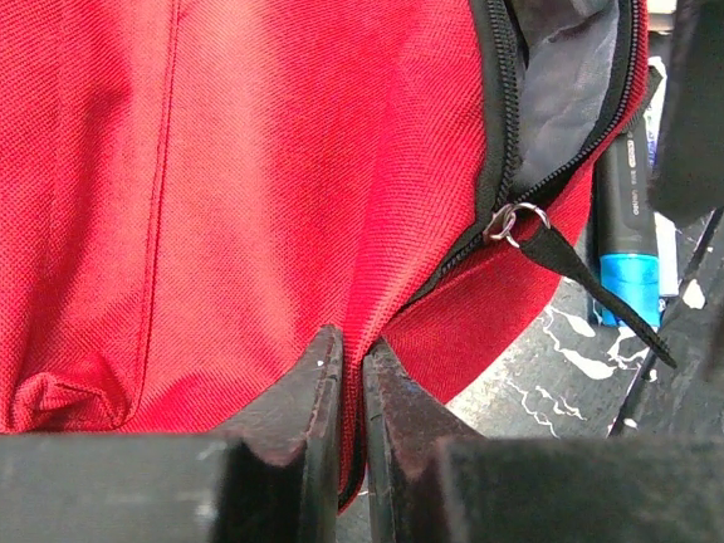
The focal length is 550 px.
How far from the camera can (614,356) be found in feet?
0.851

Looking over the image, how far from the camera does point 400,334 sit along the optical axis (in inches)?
5.72

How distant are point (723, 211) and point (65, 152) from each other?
11.86 inches

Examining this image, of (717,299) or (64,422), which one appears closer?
(64,422)

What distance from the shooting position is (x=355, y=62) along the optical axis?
0.651 feet

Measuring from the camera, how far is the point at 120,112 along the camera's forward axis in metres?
0.185

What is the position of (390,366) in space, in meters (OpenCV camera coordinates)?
(0.006, 0.019, 0.112)

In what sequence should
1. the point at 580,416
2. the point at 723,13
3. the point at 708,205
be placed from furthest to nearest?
the point at 580,416
the point at 708,205
the point at 723,13

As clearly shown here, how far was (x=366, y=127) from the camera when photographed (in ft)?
0.638

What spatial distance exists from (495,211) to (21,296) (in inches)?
5.49

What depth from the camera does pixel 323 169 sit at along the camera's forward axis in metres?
0.186

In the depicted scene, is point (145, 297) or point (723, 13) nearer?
point (723, 13)

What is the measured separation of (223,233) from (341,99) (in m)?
0.063

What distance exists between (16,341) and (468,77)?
5.93 inches

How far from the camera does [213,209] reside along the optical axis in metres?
0.183

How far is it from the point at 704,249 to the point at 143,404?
27.1 cm

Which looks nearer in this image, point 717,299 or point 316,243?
point 316,243

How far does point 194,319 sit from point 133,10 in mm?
112

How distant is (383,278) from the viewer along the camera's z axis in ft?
0.414

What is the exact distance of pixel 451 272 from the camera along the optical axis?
13.4cm

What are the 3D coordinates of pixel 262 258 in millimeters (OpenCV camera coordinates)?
(-33, -4, 177)

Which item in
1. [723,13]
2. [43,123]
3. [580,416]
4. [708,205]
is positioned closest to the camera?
[723,13]

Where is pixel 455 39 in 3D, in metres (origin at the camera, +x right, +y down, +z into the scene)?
(0.026, -0.063, 0.149)
